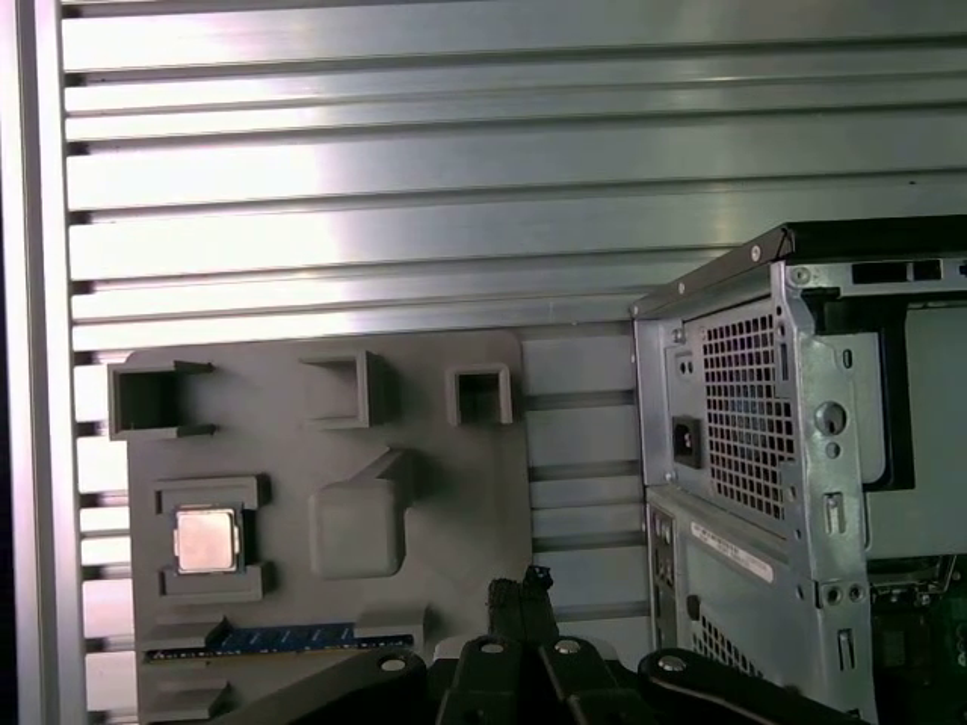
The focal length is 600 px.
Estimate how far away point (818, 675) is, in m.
0.167
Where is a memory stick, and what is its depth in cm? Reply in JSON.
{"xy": [286, 639], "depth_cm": 31.1}
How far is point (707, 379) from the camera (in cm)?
27.4
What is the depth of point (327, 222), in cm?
34.1
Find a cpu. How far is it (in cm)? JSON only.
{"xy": [204, 538], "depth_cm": 31.4}
